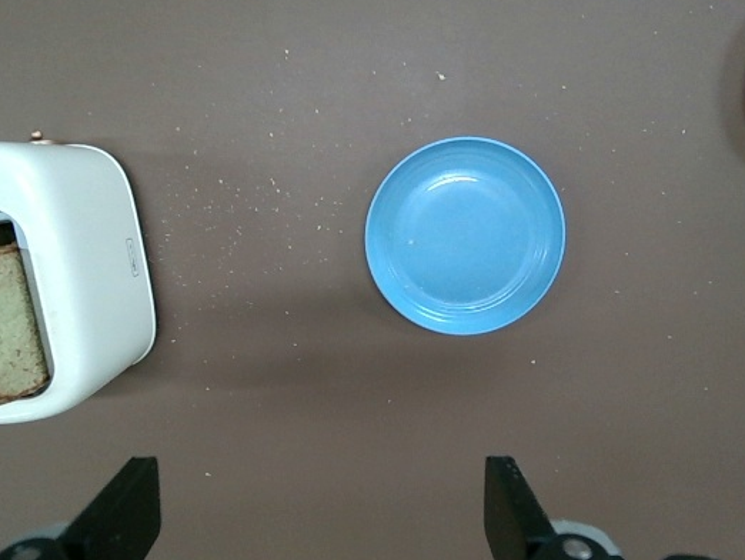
The real-world width of the blue plate located at (465, 227) is close to 20 cm.
The estimated depth of the blue plate located at (465, 227) from the camera is 56 cm.
